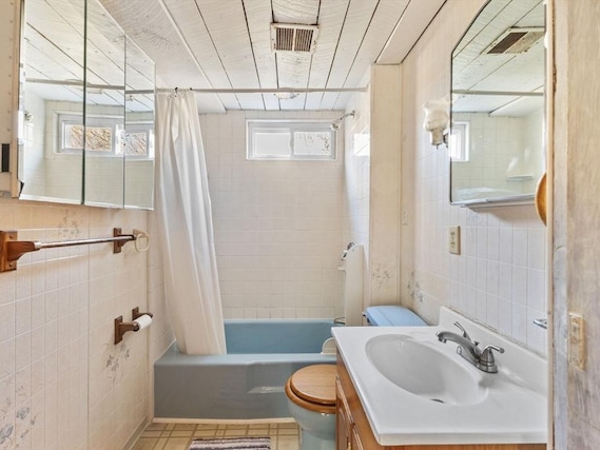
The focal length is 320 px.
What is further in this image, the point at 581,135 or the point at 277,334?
the point at 277,334

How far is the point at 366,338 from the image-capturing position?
1204 millimetres

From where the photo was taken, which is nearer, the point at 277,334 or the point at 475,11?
the point at 475,11

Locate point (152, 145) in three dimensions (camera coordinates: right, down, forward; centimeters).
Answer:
(-87, -47, 187)

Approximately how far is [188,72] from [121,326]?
1571mm

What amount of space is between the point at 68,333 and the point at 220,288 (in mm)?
1611

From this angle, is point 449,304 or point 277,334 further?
point 277,334

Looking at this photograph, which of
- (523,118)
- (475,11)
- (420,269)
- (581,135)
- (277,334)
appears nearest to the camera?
(581,135)

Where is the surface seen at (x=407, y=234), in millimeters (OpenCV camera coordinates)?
(626, 56, 1884)

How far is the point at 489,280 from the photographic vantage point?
1114mm

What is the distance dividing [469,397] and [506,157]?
2.36 ft

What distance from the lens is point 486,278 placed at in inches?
44.6

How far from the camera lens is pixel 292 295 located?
2853mm

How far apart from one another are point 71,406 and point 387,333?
130cm

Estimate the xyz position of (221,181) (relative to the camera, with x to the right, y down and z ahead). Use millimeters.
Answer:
(-694, -383, 2835)

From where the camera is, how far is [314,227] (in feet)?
9.43

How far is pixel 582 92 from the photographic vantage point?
477 mm

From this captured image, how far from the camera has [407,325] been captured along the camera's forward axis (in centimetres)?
153

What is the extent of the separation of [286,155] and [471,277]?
204 cm

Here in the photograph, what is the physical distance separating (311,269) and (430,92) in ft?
5.73

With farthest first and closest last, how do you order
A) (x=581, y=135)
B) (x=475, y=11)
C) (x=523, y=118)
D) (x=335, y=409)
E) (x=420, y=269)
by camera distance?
(x=420, y=269), (x=335, y=409), (x=475, y=11), (x=523, y=118), (x=581, y=135)

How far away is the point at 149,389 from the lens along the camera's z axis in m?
1.96

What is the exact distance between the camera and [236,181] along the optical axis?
2842 millimetres
